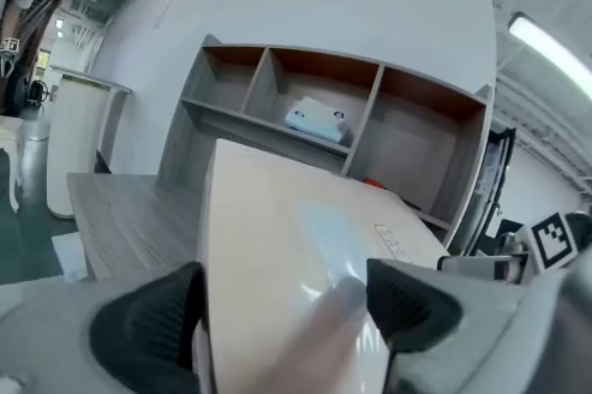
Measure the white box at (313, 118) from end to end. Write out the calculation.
True size ≈ 13.5 cm
Endpoints: (291, 109), (345, 131)
Size in the image = sqrt((345 - 291)^2 + (131 - 109)^2) = 58 px
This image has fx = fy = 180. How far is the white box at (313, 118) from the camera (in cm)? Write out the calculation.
Distance = focal length * true size / size in the image = 180 * 13.5 / 58 = 41.9 cm
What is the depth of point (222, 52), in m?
0.542
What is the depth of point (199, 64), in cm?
56.4
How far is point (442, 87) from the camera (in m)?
0.291
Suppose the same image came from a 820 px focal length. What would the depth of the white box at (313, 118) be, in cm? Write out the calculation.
Distance = focal length * true size / size in the image = 820 * 13.5 / 58 = 190.9 cm
